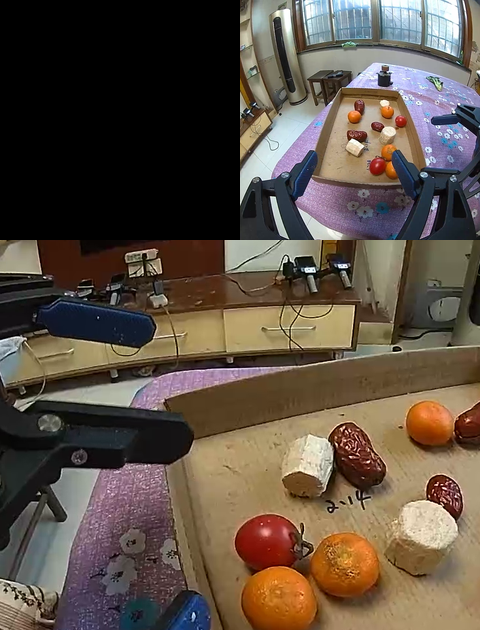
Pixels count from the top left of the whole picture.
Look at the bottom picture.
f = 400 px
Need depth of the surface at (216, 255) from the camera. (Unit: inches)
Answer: 77.5 inches.
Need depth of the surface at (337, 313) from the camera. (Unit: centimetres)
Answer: 166.8 centimetres.
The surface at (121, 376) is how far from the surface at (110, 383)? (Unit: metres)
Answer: 0.066 metres.
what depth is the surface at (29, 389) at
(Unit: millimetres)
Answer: 1978 millimetres.
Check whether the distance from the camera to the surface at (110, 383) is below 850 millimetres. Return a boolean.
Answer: False
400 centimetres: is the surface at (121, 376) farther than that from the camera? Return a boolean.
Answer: False
